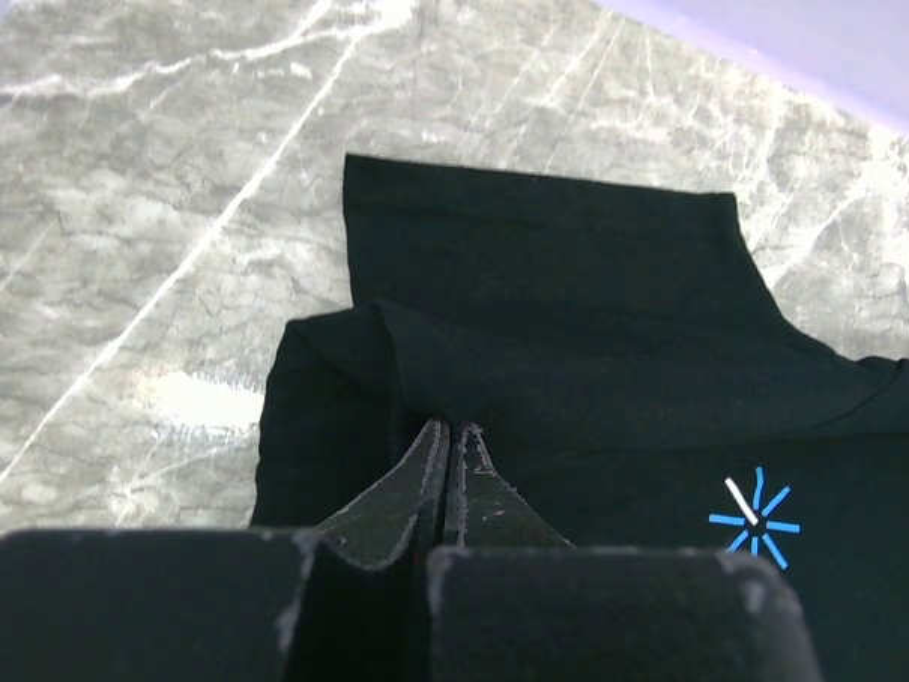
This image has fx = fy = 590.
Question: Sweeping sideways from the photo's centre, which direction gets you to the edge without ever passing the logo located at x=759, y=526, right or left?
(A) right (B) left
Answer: (B) left

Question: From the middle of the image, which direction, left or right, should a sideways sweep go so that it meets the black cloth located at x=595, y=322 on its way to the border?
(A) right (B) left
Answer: (A) right

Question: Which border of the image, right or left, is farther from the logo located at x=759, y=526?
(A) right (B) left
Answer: (B) left

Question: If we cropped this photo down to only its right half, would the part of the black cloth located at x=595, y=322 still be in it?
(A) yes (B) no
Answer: (A) yes

